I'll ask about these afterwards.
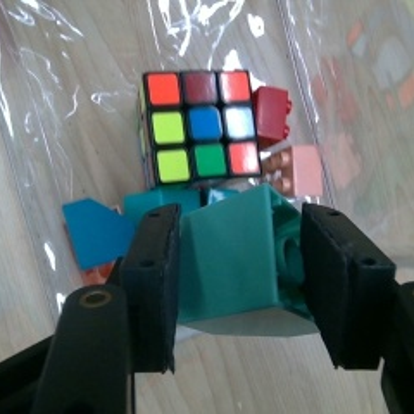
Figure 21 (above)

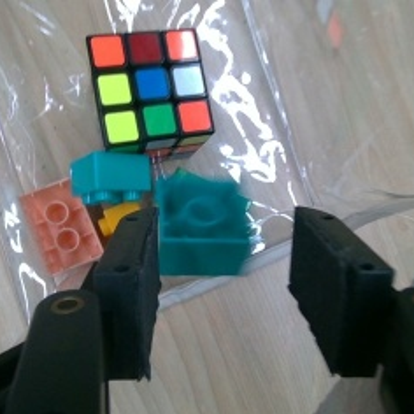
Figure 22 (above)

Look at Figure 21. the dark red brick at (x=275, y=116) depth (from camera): 22.2 cm
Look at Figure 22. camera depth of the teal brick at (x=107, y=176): 18.9 cm
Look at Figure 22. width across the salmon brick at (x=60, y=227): 3.0 cm
